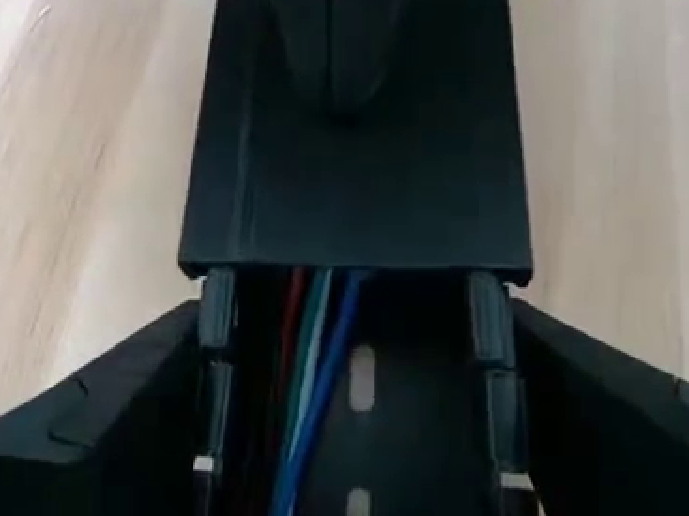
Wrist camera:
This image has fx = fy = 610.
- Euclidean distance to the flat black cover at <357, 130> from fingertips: 37 mm.
